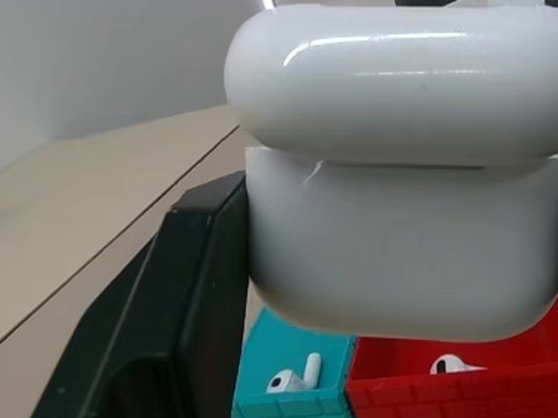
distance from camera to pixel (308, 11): 8.3cm
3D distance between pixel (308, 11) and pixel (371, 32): 1.1cm
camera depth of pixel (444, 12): 7.7cm
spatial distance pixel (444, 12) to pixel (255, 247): 4.6cm
